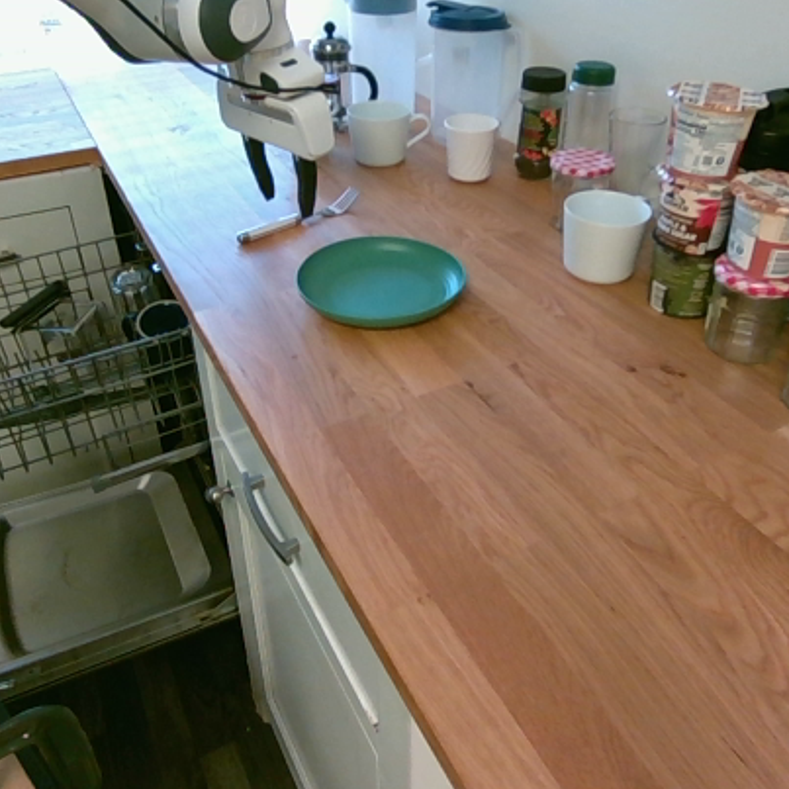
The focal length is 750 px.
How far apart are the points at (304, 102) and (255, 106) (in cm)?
10.3
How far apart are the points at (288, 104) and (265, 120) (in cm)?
8.1
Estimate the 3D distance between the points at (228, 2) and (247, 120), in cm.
21.9
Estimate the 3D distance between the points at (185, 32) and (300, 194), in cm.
26.0
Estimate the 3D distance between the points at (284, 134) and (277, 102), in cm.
4.7
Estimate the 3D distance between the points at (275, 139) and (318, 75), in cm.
10.8
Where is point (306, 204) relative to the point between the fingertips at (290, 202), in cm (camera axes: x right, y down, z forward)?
2.7, 1.0, -4.5
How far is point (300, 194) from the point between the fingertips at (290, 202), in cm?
5.7
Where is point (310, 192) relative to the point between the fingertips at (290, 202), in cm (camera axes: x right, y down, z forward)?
3.3, -0.4, -5.2
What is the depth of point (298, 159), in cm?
94.2
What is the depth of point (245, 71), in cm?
88.0
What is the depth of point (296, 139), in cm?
91.0
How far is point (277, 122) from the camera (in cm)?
92.5
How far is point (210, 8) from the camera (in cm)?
76.1
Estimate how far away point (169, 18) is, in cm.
77.5
